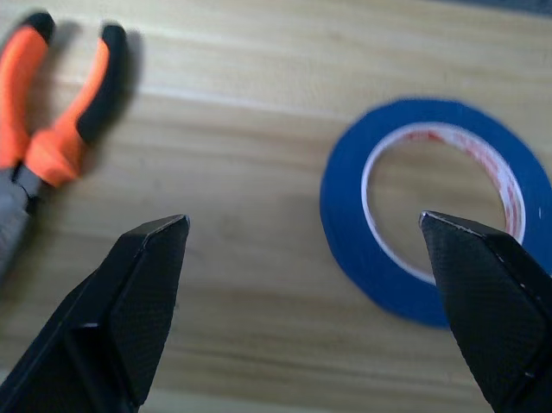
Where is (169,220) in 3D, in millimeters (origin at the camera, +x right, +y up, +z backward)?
(-28, -4, -92)

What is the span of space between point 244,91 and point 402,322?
0.462ft

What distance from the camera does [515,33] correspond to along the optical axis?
0.705 feet

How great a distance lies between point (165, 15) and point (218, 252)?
14.4 cm

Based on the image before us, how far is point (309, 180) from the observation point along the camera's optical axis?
0.172m

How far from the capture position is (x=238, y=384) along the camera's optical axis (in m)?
0.143

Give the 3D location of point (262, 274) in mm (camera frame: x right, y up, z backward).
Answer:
(-6, -31, -156)

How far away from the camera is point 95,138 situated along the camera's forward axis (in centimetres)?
16.7

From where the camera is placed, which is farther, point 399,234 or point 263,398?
point 399,234

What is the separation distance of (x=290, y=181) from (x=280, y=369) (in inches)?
3.40

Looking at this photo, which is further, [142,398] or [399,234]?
[399,234]

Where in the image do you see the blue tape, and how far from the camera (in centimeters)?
(401, 287), 15.2 centimeters

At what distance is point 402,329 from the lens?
0.156 meters

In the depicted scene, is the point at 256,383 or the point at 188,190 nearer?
the point at 256,383

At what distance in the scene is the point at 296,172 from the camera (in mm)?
173

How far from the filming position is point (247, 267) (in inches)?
6.15

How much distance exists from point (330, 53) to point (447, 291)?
15.7 cm

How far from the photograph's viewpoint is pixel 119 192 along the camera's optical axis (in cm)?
16.0
